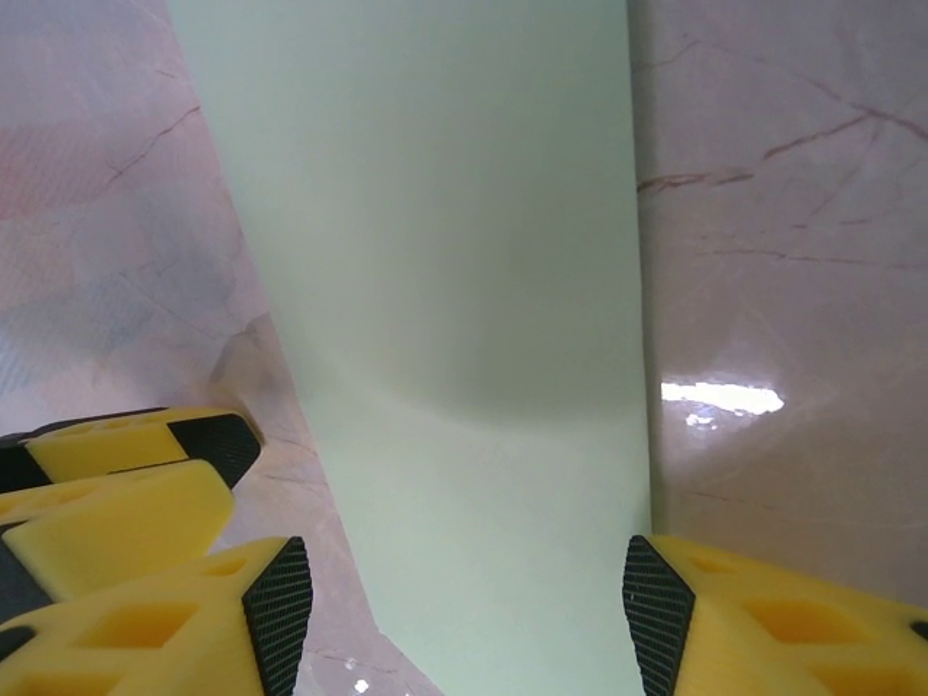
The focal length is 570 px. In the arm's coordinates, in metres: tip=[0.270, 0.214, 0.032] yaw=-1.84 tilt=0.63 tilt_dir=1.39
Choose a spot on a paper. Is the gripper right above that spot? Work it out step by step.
Paper: at (450, 292)
Going straight down, the gripper lands at: (538, 483)
Gap right in the image ≈ -0.019 m
Gap up in the image ≈ 0.035 m
Image right, in the arm's axes = (cos(yaw), sin(yaw)) = (cos(-1.84), sin(-1.84)) = (-0.266, -0.964)
Image up, in the arm's axes = (-sin(yaw), cos(yaw)) = (0.964, -0.266)
Move = gap right × image right + gap up × image up = -0.019 × (-0.266, -0.964) + 0.035 × (0.964, -0.266) = (0.039, 0.009) m
New position = tip + move = (0.270, 0.214) + (0.039, 0.009) = (0.309, 0.223) m
Length of the move = √(0.039² + 0.009²) = 0.040 m
Lined up (within 0.02 m)? 0.040 ≥ 0.02, so no
